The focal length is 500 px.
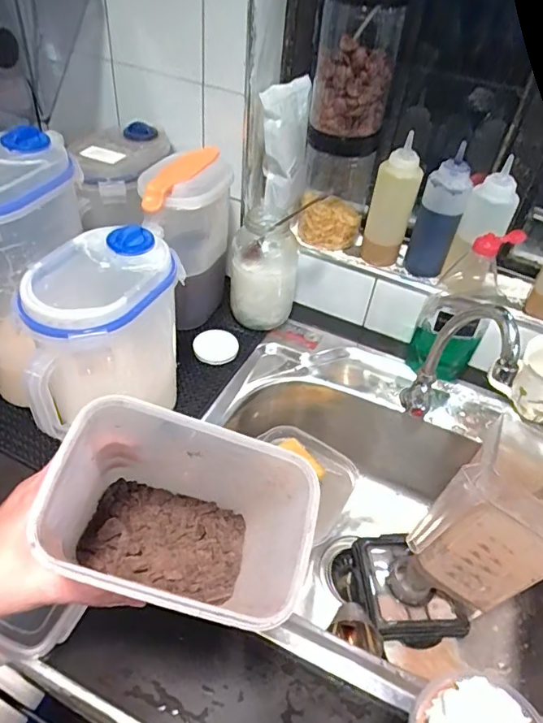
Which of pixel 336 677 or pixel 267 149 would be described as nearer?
pixel 336 677

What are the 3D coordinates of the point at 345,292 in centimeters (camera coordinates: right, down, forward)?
(11.7, -10.8, 79.5)

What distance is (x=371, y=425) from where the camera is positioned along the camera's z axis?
747 millimetres

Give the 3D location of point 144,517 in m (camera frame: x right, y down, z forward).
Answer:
(-0.108, 0.132, 0.427)

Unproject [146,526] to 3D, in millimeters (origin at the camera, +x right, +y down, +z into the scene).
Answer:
(-106, 140, 426)

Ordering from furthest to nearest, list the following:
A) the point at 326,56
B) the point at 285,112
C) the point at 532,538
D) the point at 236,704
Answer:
the point at 285,112, the point at 326,56, the point at 532,538, the point at 236,704

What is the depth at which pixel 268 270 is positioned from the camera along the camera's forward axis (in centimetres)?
70.5

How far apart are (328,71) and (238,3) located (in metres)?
0.231

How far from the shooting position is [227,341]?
0.732 meters

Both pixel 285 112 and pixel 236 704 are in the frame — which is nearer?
pixel 236 704

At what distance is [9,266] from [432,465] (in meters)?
0.618

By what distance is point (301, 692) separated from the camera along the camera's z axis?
1.463 ft

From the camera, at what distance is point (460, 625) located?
2.144 feet

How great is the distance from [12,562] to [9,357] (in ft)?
1.034

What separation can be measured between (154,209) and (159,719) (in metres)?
0.511

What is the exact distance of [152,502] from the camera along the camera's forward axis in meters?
0.428

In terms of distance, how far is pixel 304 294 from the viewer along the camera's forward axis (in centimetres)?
81.8

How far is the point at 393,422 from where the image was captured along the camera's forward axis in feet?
2.415

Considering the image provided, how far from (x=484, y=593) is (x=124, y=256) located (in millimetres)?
572

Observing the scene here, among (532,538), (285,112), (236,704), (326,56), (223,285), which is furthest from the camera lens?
(223,285)

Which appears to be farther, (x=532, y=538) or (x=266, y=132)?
(x=266, y=132)

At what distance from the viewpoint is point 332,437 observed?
0.770 meters

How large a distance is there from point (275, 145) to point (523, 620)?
72.3 cm
